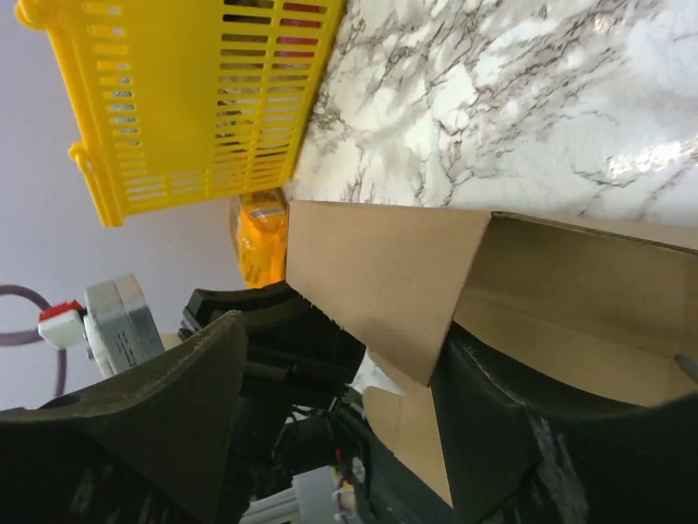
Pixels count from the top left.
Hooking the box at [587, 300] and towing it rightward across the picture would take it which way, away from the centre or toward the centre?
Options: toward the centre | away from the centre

away from the centre

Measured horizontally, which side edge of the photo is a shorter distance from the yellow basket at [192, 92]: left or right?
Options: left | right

left

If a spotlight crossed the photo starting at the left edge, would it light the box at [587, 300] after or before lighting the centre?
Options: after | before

after

